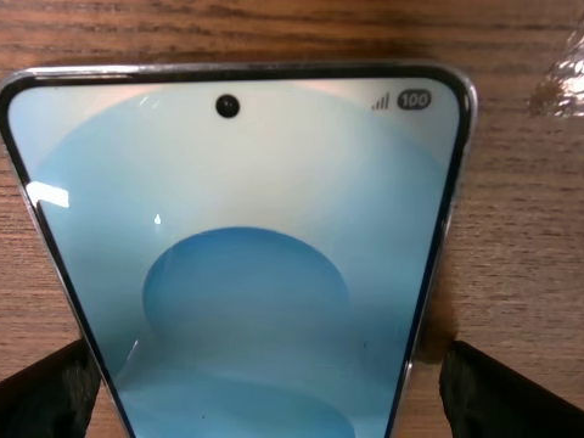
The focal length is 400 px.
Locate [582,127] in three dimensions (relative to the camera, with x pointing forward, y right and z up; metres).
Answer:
(0.068, 0.049, 0.016)

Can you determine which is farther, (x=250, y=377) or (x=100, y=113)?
(x=250, y=377)

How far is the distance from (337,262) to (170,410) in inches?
2.34

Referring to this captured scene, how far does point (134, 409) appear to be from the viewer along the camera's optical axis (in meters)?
0.10

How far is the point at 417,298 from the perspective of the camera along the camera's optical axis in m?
0.08

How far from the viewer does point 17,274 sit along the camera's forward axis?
3.20 inches

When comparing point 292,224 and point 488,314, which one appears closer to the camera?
point 292,224

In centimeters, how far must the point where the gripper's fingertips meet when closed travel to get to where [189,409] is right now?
2.5

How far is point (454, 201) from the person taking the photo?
0.07m

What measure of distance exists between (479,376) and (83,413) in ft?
0.28

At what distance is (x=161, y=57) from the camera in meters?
0.06

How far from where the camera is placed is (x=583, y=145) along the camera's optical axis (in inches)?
2.77

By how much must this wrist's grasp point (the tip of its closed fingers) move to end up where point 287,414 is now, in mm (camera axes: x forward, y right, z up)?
(4, 4, -15)

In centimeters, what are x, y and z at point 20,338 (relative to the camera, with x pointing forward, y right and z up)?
(9.2, -6.6, -2.9)

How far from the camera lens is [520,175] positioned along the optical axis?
0.240 feet

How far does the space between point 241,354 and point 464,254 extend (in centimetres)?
5.2

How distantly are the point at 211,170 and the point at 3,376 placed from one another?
8.7 centimetres

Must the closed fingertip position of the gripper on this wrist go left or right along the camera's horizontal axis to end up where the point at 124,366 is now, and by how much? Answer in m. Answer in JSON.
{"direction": "left", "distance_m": 0.034}

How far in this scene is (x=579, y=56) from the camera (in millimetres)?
62

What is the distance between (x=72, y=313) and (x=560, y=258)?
107 millimetres

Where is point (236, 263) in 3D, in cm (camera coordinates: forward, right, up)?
(7.3, -1.0, -0.8)

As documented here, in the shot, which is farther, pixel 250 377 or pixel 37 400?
pixel 250 377

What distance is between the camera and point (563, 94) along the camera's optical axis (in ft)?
0.21

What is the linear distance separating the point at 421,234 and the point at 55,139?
2.54 inches

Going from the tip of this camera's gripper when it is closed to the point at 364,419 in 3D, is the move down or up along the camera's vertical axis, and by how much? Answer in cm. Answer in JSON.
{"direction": "down", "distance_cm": 1.8}
